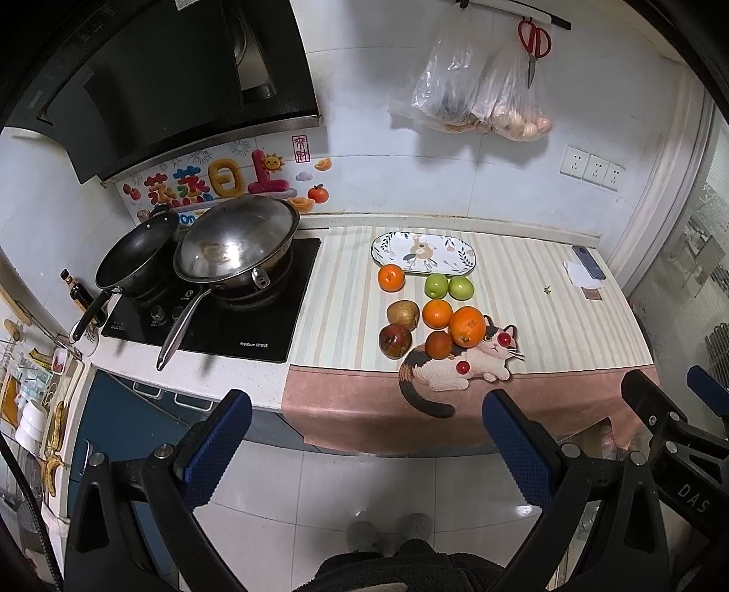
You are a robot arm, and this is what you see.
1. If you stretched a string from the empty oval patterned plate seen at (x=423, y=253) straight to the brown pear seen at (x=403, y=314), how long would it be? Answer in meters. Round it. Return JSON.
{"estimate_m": 0.24}
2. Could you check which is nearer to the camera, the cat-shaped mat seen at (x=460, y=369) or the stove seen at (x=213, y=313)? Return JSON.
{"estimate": "cat-shaped mat"}
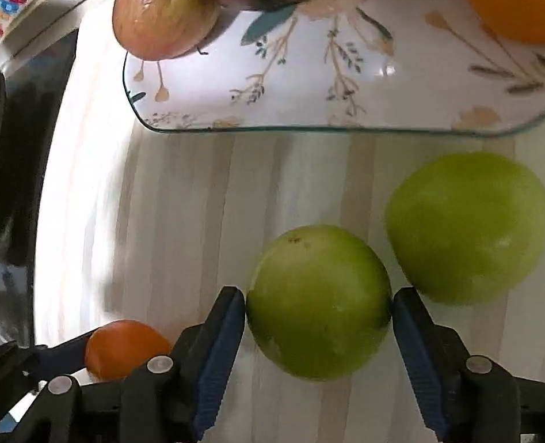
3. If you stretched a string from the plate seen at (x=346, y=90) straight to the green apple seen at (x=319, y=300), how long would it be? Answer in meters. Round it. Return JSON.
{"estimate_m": 0.09}
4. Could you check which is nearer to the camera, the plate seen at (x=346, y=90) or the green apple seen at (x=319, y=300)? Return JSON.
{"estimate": "green apple"}
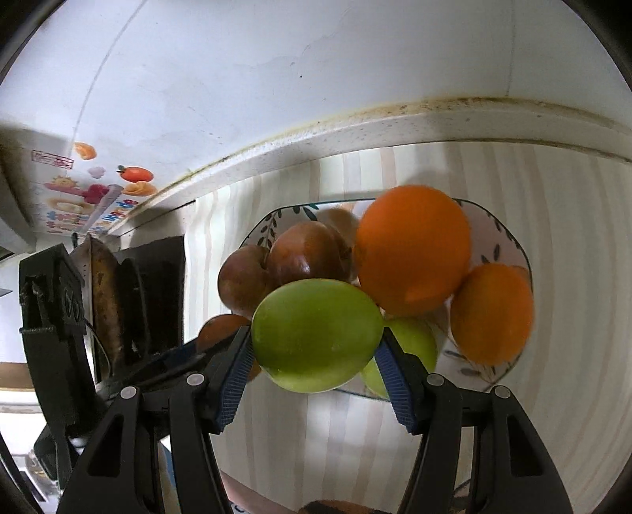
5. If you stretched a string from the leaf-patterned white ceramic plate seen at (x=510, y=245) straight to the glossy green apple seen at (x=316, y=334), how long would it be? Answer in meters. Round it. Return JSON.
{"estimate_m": 0.14}
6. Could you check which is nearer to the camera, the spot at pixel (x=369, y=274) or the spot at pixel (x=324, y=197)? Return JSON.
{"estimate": "spot at pixel (x=369, y=274)"}
